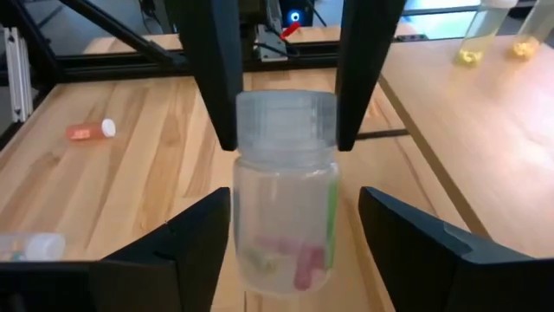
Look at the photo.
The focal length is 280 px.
1. From the image, estimate how long the small white-capped bottle at (286,173) really is. (Unit: m) Digits only.
0.061
2. Does a 0.013 m opening suffice to grasp the small white-capped bottle at (286,173) across its width?
No.
3. What distance is the small white-capped bottle at (286,173) from the camera at? (Unit: m) Digits only.
0.076
4. What is the depth value of the white cap at (45,247)? (Unit: m) Digits only.
0.285
5. If you measured straight from the white cap at (45,247) to the small white-capped bottle at (286,173) with a ruler, what would you get? (Unit: m) Digits only.
0.330
